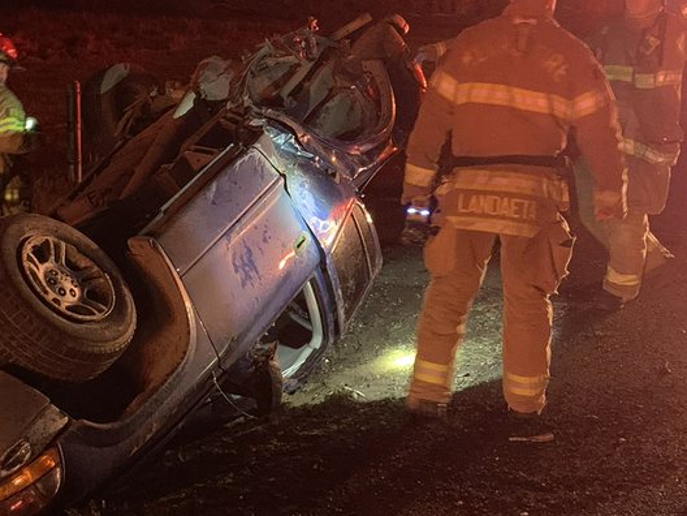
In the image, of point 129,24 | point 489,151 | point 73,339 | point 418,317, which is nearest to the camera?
point 73,339

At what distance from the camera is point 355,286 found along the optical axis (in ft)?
17.0

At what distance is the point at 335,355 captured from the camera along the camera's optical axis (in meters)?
5.73

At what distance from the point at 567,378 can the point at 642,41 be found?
7.95 feet

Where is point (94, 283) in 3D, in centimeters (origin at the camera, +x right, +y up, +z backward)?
(-87, -9, -412)

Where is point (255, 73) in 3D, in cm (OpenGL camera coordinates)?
(-40, 84, -540)

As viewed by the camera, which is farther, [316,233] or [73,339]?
[316,233]

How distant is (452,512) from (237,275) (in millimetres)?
1157

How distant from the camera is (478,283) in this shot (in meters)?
4.95

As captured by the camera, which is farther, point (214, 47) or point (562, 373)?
point (214, 47)

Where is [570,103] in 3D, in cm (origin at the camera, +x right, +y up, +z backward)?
(91, 62, -476)

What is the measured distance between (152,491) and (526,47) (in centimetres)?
225

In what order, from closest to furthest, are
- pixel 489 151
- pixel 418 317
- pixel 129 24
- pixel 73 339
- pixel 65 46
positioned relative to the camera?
pixel 73 339 → pixel 489 151 → pixel 418 317 → pixel 65 46 → pixel 129 24

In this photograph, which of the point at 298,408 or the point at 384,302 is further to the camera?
the point at 384,302

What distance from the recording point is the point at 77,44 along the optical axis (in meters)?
29.0

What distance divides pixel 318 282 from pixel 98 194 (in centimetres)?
100

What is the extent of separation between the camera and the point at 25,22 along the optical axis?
3826cm

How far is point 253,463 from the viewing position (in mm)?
4520

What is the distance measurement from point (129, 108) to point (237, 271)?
169 centimetres

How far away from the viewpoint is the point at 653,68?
22.4 ft

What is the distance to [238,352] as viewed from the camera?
4502 millimetres

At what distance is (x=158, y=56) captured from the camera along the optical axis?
1025 inches

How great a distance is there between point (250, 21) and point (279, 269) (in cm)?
3828
